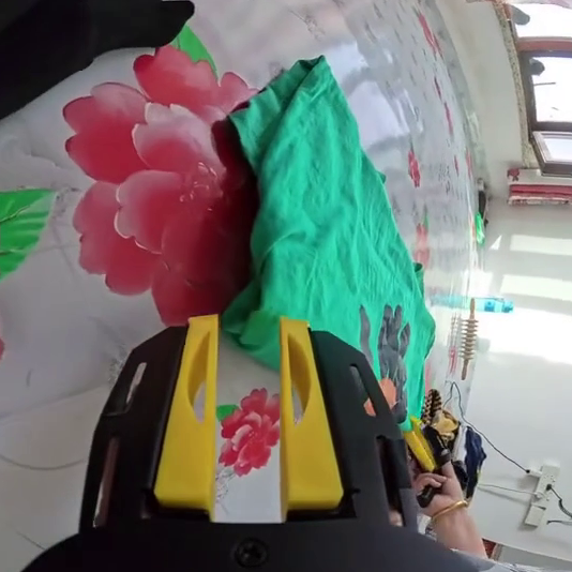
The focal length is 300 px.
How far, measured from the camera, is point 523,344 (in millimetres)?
1440

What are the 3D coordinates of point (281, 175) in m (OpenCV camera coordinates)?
(-0.003, -0.082, 0.216)

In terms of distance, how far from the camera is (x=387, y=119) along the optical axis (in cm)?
45.8

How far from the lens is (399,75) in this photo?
53.4cm

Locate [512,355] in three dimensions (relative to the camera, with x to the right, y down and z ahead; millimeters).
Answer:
(1337, 360, 1459)

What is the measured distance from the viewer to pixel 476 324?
55.78 inches

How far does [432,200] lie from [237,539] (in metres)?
0.795

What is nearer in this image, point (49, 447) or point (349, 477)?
point (349, 477)

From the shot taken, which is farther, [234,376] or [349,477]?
[234,376]

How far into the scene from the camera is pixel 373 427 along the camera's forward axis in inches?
2.98

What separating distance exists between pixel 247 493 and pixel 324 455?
0.215 m

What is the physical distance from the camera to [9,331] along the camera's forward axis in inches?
4.03

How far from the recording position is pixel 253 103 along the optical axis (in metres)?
0.216

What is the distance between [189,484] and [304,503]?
27mm

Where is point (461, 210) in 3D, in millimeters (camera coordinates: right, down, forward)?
(724, -323, 1126)

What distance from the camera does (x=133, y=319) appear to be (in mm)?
154

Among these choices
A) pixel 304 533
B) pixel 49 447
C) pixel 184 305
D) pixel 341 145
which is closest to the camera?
pixel 304 533

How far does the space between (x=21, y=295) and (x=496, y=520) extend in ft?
6.553

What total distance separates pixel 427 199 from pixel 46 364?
2.464 ft

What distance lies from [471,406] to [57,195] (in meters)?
1.958

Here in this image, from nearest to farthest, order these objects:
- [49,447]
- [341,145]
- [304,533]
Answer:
[304,533] → [49,447] → [341,145]

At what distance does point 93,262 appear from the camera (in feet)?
0.446

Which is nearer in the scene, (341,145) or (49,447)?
(49,447)
